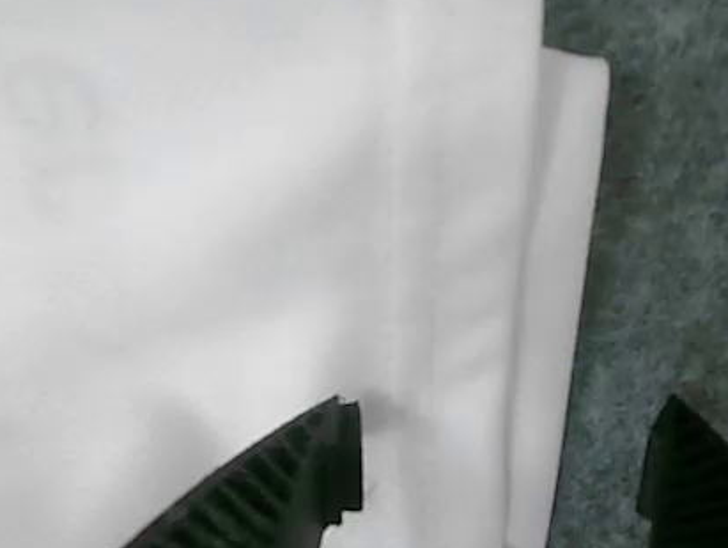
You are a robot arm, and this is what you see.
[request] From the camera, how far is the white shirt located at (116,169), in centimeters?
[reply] 11.8 centimeters
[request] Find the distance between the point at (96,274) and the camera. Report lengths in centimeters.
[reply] 12.2 centimeters
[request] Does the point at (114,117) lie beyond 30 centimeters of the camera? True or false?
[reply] false
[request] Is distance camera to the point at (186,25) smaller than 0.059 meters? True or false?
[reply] false
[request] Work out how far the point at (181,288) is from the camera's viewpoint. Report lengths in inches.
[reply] 4.7 inches
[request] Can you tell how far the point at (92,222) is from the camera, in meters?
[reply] 0.121 meters
